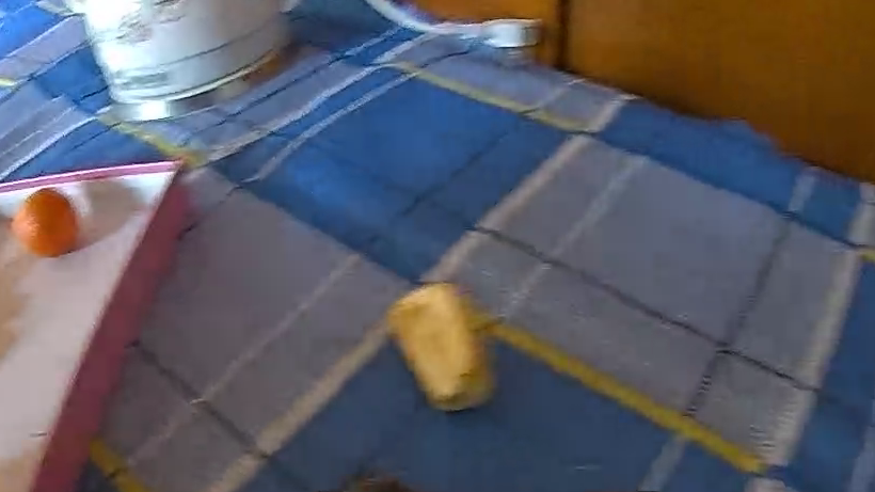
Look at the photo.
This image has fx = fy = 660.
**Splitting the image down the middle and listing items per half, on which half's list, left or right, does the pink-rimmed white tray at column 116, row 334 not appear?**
Right.

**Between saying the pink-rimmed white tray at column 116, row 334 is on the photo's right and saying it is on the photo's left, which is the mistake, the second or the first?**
The first.

